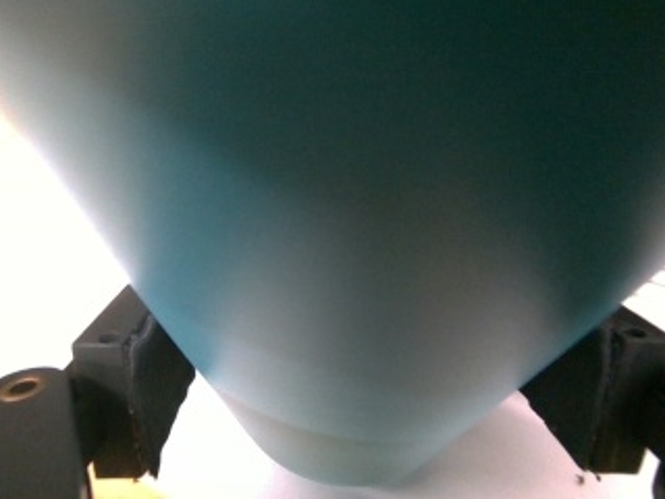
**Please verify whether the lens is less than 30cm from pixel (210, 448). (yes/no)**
yes

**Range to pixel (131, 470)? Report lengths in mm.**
It's about 72mm away.

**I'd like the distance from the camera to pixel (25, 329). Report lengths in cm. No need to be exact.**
Looks like 18cm.

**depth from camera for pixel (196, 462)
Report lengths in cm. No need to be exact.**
Around 15cm.

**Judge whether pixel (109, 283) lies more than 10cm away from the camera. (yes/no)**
yes

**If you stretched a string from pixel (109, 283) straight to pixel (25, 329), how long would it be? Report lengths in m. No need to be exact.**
They're about 0.04m apart.

